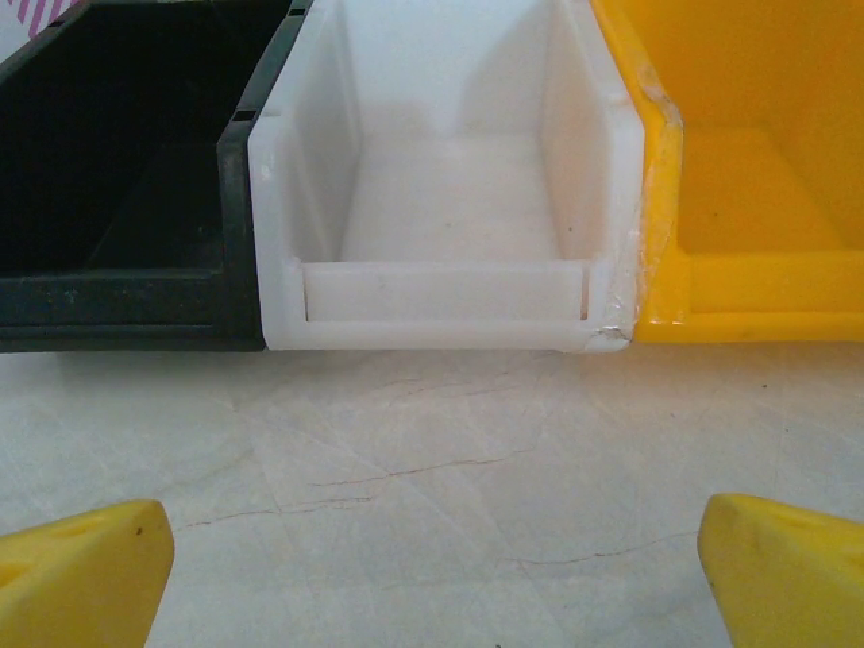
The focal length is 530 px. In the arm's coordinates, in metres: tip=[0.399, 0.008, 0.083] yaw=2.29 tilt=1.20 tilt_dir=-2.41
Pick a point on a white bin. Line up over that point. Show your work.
White bin: pixel (447, 290)
Where the gripper would land: (445, 625)
Gap right in the picture ≈ 0.004 m
Gap up in the picture ≈ 0.088 m
Picture right, in the arm's axes = (cos(yaw), sin(yaw)) = (cos(2.29), sin(2.29)) = (-0.659, 0.752)
Picture up, in the arm's axes = (-sin(yaw), cos(yaw)) = (-0.752, -0.659)
Move = gap right · picture right + gap up · picture up = 0.004 · (-0.659, 0.752) + 0.088 · (-0.752, -0.659) = (-0.069, -0.055) m
New position = tip + move = (0.399, 0.008) + (-0.069, -0.055) = (0.330, -0.047) m
Distance to move = √((-0.069)² + (-0.055)²) = 0.088 m
Already lined up (within 0.02 m)? 0.088 ≥ 0.02, so no
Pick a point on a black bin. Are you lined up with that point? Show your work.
Black bin: pixel (123, 290)
Where the gripper would land: (445, 625)
Gap right in the picture ≈ -0.105 m
Gap up in the picture ≈ 0.093 m
Picture right, in the arm's axes = (cos(yaw), sin(yaw)) = (cos(2.29), sin(2.29)) = (-0.659, 0.752)
Picture up, in the arm's axes = (-sin(yaw), cos(yaw)) = (-0.752, -0.659)
Move = gap right · picture right + gap up · picture up = -0.105 · (-0.659, 0.752) + 0.093 · (-0.752, -0.659) = (-0.001, -0.140) m
New position = tip + move = (0.399, 0.008) + (-0.001, -0.140) = (0.398, -0.132) m
Distance to move = √((-0.001)² + (-0.140)²) = 0.140 m
Lined up (within 0.02 m)? 0.140 ≥ 0.02, so no
